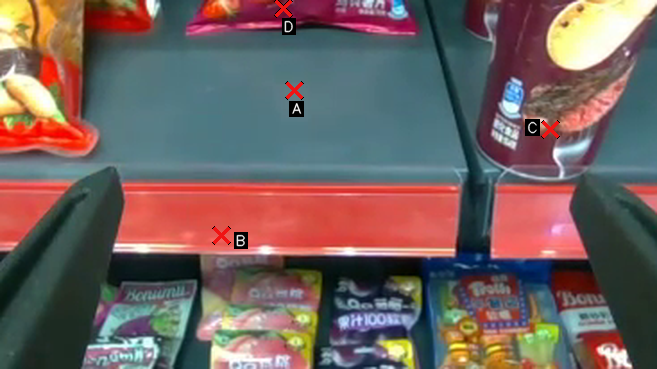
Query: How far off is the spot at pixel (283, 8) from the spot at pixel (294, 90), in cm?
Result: 8.3
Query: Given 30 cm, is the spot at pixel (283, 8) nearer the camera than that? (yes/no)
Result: No
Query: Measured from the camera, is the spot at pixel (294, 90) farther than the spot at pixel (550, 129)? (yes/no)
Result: Yes
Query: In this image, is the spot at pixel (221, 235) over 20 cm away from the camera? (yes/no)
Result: Yes
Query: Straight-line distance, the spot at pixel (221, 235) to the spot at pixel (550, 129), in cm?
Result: 17.6
